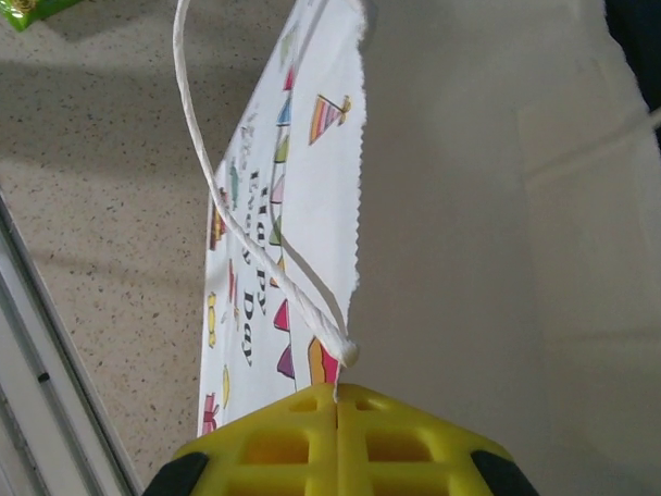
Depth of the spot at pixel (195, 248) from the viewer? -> 0.374 metres
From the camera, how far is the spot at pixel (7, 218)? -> 0.339 metres
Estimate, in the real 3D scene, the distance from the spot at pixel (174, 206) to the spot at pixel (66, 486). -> 0.229 metres
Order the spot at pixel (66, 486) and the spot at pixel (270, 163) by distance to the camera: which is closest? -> the spot at pixel (270, 163)
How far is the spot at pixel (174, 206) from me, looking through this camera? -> 0.377 metres
